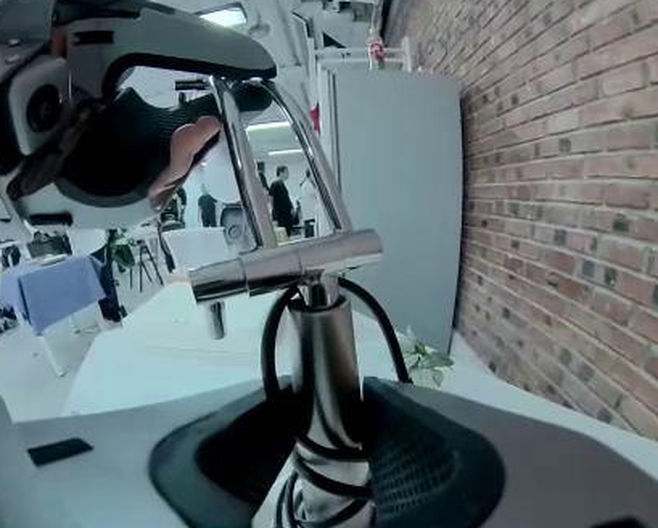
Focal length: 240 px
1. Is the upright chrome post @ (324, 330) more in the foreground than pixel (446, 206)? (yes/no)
yes
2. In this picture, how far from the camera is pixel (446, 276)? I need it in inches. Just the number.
38.6
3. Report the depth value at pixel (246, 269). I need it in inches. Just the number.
3.1
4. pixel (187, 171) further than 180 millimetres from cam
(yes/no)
no
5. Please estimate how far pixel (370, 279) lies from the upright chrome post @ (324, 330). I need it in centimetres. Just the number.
91.4
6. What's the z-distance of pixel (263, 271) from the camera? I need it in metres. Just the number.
0.081
